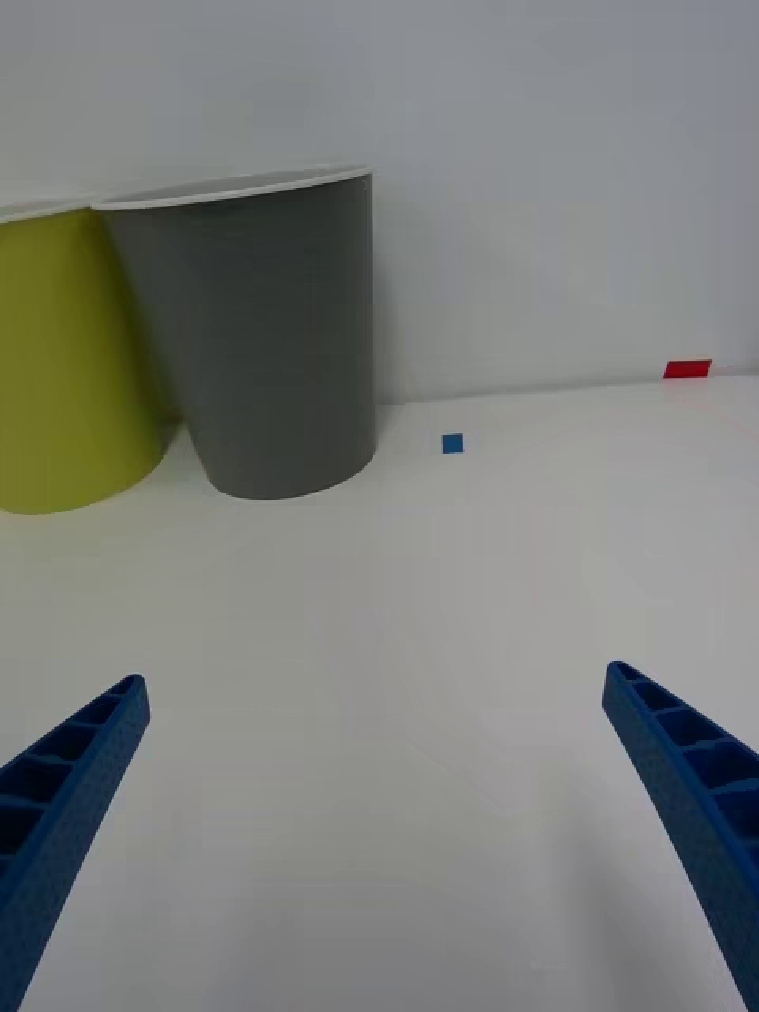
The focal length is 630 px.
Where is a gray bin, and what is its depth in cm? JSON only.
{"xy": [261, 321], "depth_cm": 44.1}
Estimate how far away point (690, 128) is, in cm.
49.8
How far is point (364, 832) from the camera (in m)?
0.27
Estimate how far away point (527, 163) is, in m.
0.53
